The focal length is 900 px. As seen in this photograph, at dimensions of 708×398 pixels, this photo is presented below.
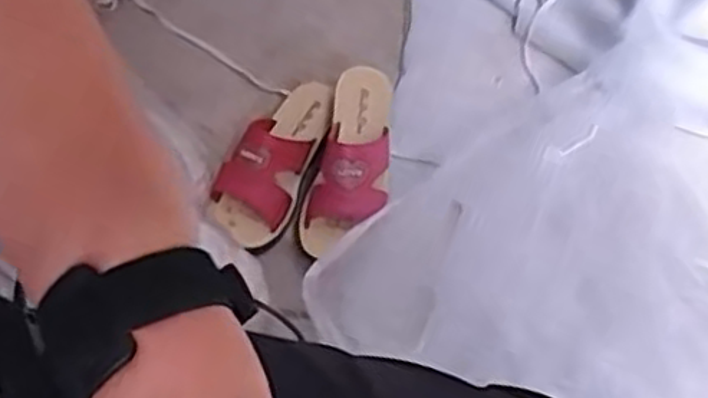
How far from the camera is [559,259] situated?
829 mm

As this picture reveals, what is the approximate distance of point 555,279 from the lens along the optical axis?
0.812 m

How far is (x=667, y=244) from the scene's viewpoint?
0.828 meters

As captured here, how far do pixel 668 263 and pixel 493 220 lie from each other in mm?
179

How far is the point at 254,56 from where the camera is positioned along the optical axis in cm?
110.4

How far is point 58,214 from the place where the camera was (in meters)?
0.296

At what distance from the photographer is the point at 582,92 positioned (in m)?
1.047

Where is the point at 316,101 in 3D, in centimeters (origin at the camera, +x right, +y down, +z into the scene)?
(-4.3, -11.4, 103.7)

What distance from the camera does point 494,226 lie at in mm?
909

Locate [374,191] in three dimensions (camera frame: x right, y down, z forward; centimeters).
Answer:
(2.1, -0.8, 91.6)

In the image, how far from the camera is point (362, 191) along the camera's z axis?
918 mm

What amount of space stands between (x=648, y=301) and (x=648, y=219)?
0.100 metres

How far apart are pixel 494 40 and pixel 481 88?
0.277 feet

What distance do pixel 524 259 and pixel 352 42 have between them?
1.324ft

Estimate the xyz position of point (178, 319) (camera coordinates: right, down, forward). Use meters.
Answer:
(-0.055, 0.038, 0.283)

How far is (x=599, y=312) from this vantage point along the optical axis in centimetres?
77.5

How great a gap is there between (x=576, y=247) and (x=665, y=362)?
5.26 inches

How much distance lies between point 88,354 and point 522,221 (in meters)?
0.663
